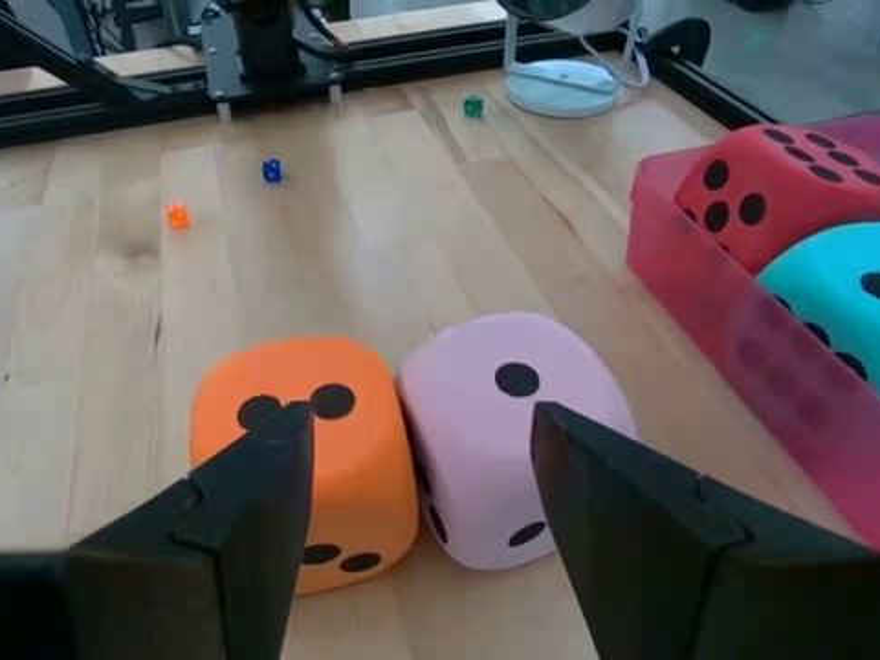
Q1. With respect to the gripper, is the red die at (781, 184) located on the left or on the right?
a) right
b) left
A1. a

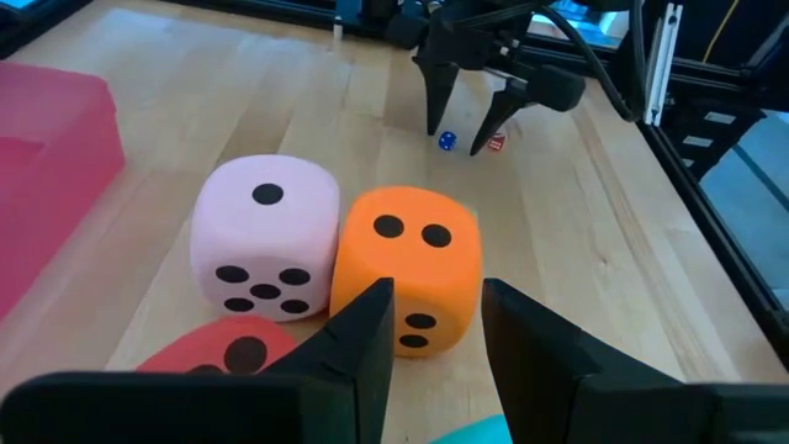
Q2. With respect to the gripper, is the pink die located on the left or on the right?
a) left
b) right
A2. a

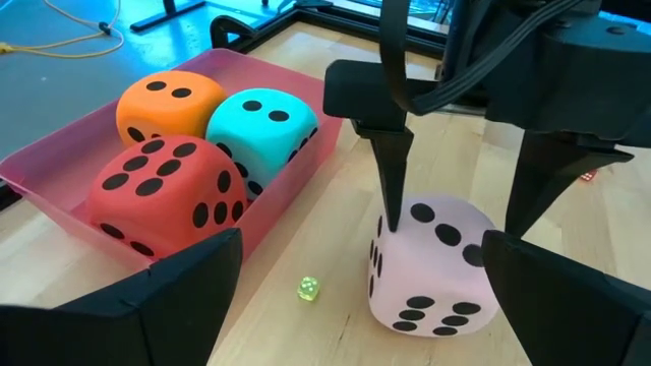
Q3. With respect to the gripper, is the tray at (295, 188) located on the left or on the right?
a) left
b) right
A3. a

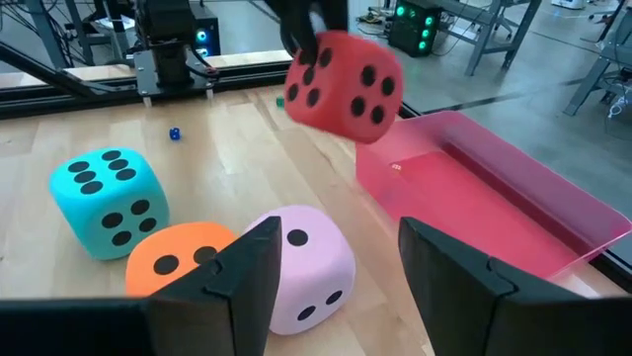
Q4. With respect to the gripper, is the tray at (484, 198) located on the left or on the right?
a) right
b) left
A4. a

